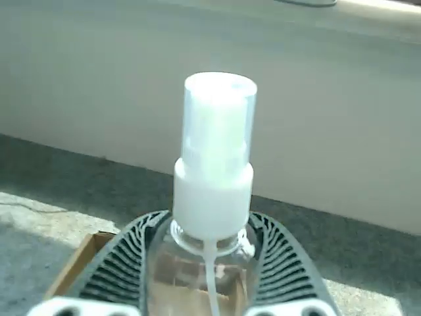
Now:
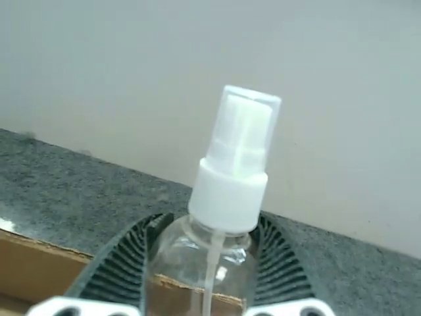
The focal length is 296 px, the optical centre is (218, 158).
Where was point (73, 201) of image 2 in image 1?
[147, 202]
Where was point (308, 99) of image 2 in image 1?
[292, 127]
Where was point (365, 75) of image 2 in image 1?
[328, 110]
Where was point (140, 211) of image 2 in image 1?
hidden
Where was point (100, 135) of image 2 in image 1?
[155, 154]
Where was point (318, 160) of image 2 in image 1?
[304, 164]
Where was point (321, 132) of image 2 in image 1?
[304, 147]
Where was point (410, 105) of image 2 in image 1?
[362, 127]
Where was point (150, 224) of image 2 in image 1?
on the gripper
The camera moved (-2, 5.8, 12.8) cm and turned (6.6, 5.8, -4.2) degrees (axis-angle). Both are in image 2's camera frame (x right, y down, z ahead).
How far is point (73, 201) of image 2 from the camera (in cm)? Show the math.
Same point in image 1: (147, 202)
Lens distortion: small
With the camera's turn undone = (147, 202) rotated by (-6.6, -5.8, 4.2) degrees = (108, 233)
Disparity in x = 108 - 73 = 35 px
Pixels from centre = 108 - 218 = -110 px
Depth = (focal length * move right - pixels from centre * move ahead) / disparity = (296 * (-2) - (-110) * 12.8) / 35 = (-592 - (-1408)) / 35 = 816 / 35 = 23.3 cm
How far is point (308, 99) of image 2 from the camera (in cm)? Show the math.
Same point in image 1: (292, 127)
Lens distortion: small
With the camera's turn undone = (292, 127) rotated by (-6.6, -5.8, 4.2) degrees = (261, 166)
Disparity in y = 166 - 99 = 67 px
Pixels from centre = 166 - 158 = 8 px
Depth = (focal length * move down - pixels from centre * move ahead) / disparity = (296 * 5.8 - 8 * 12.8) / 67 = (1716.8 - 102.4) / 67 = 1614.4 / 67 = 24.1 cm
